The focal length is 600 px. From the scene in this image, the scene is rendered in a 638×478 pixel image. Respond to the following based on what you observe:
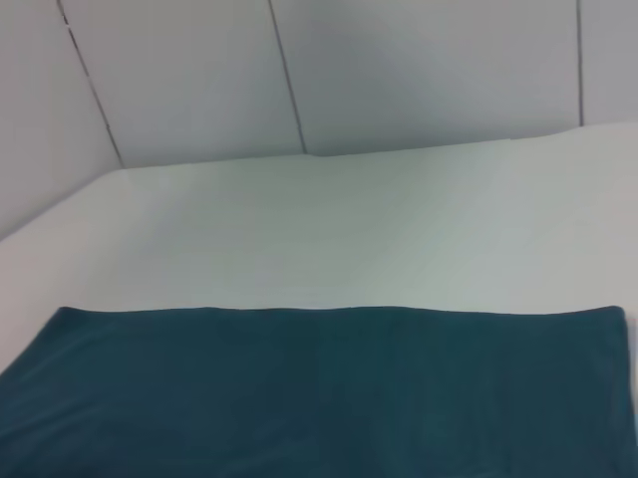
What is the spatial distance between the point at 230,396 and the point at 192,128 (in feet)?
2.057

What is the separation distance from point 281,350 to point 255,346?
0.085 ft

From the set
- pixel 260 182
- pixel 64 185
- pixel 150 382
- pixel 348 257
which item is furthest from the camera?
pixel 64 185

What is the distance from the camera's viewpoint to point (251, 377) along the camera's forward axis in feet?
1.551

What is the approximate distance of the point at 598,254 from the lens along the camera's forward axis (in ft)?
1.702

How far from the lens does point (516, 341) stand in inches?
17.38

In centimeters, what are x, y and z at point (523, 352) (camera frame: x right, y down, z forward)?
(14.1, 7.8, 43.0)

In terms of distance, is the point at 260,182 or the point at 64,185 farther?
the point at 64,185

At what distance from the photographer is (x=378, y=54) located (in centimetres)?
81.5

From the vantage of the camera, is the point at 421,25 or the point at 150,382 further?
the point at 421,25

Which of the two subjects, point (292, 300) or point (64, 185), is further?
point (64, 185)

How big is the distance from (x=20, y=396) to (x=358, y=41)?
586 mm

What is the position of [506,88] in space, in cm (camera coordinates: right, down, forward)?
(23.3, -19.6, 77.7)

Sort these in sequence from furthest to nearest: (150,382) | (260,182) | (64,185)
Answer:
(64,185), (260,182), (150,382)

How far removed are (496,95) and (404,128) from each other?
132mm

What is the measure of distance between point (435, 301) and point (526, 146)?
342 millimetres

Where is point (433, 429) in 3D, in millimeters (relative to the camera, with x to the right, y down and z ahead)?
(69, 120, 386)

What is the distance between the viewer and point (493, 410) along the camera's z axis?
388 mm

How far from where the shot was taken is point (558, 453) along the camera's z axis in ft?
1.147

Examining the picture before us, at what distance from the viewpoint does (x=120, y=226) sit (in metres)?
0.831

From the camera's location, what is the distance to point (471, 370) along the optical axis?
425 millimetres

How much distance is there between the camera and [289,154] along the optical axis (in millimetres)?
940

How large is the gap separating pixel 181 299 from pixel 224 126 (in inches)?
16.83
